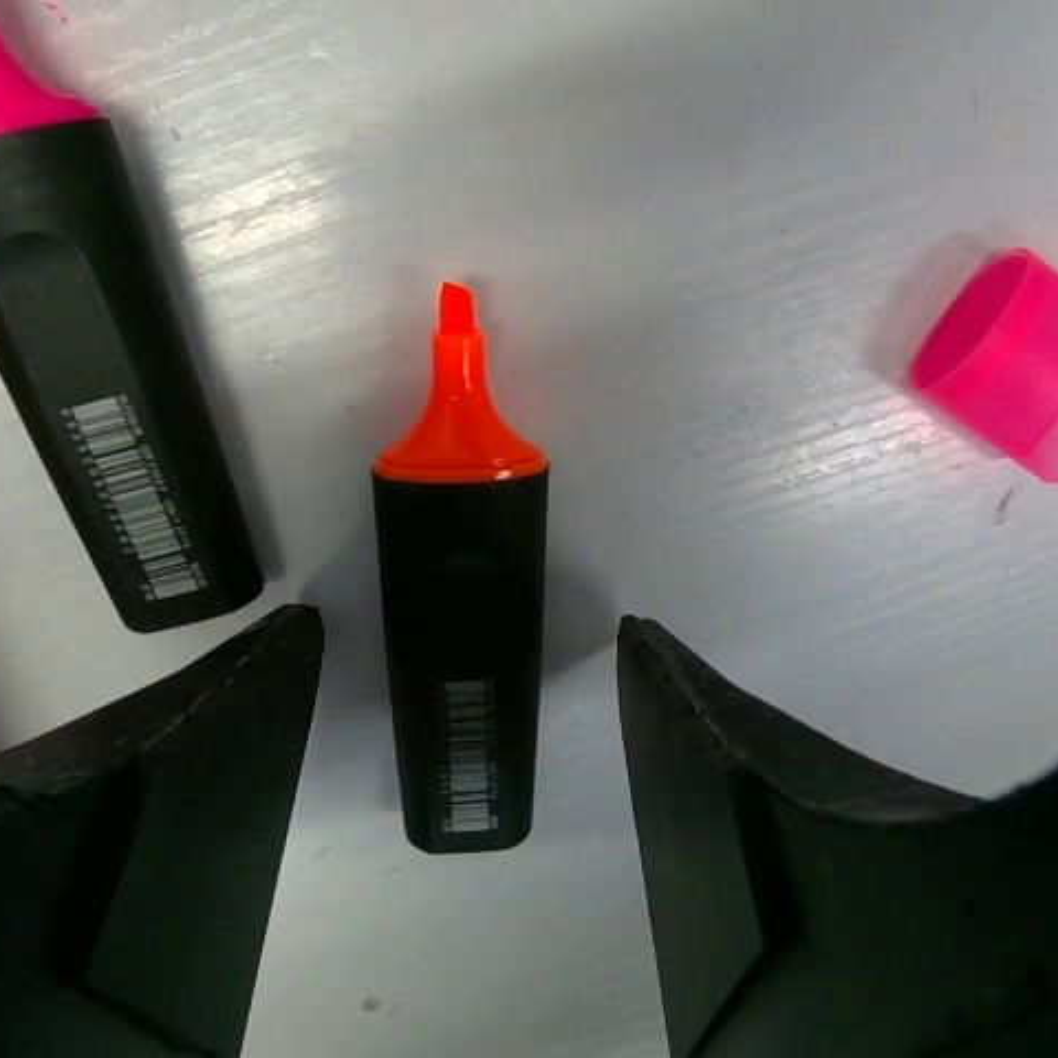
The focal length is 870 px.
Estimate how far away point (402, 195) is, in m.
0.128
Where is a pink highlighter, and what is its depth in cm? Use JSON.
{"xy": [16, 166], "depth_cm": 11.0}
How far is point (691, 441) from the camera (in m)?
0.145
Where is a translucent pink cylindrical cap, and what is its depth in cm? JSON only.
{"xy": [1030, 362], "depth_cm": 13.3}
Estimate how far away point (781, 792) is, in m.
0.072
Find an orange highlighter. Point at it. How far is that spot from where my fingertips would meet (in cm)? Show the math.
Where the fingertips would meet: pixel (462, 633), depth: about 14.9 cm
Orange highlighter: pixel (461, 486), depth: about 12.9 cm
Ahead = object depth - fingertip depth = 12.9 - 14.9 = -2.0 cm
Right of the fingertips: about 0.1 cm
Down from the fingertips: about -2.4 cm
Total distance = sqrt(ahead^2 + right^2 + down^2) = sqrt((-2.0)^2 + 0.1^2 + (-2.4)^2) = 3.1 cm
